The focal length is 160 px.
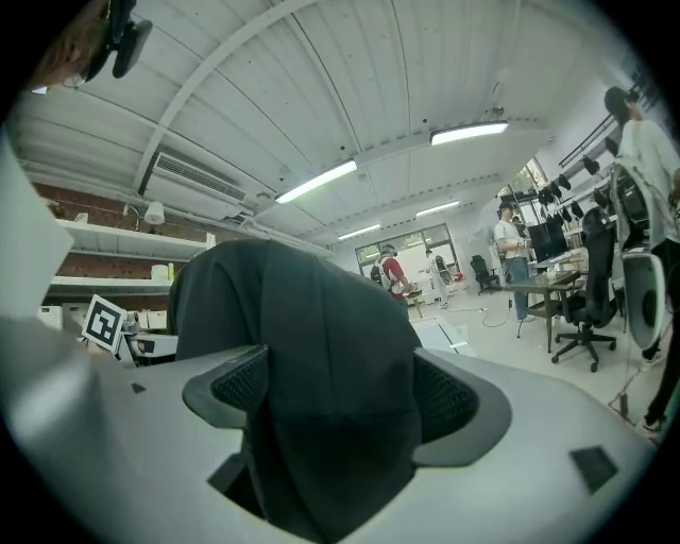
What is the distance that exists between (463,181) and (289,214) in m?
4.309

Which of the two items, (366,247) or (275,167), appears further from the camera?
(366,247)

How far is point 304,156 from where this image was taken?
192.5 centimetres

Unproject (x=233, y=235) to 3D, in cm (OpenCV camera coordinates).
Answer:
(-203.2, -66.3, 271.1)

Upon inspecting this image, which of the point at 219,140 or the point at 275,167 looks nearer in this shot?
the point at 219,140

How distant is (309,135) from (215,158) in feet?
3.884

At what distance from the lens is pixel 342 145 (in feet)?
6.129

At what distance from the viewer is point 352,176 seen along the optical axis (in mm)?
2607

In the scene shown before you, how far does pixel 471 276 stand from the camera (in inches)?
169.64

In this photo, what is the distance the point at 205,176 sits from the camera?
57.92 inches

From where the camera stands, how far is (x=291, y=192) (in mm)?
2071

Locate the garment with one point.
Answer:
(303, 319)

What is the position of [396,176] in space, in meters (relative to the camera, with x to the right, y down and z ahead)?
(1.121, -1.824, 2.790)

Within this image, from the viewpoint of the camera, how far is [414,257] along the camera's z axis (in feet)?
16.616

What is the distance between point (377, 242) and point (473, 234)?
325.1 cm

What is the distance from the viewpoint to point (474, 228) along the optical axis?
4207 mm

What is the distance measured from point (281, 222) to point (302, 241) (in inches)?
29.27

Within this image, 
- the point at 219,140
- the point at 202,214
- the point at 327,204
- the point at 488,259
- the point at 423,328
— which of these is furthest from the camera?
the point at 488,259
